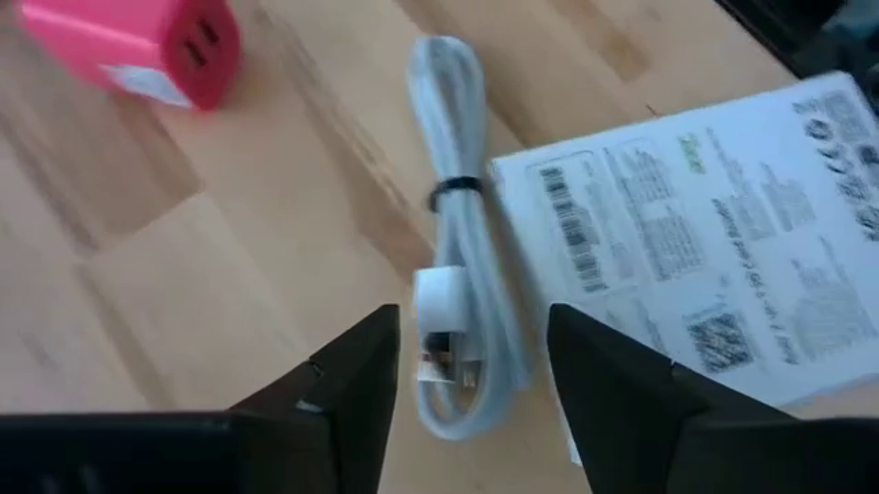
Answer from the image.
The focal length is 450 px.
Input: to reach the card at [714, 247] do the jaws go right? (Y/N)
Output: Y
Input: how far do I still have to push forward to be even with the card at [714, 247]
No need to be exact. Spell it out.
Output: two centimetres
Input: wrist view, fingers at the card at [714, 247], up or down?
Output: up
